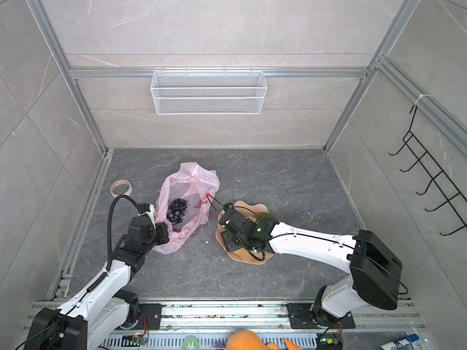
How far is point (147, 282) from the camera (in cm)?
82.3
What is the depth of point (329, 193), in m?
1.061
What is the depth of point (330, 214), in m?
0.996
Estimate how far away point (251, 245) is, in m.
0.605
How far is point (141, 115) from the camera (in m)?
1.101
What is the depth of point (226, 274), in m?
0.837
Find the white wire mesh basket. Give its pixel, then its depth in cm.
(173, 95), 95.6 cm
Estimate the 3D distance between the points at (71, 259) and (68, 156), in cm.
40.6
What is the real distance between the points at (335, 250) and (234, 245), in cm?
33.7
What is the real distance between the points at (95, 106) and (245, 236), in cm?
89.2
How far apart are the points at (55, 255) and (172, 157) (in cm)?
63.6
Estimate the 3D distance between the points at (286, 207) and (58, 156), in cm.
93.9
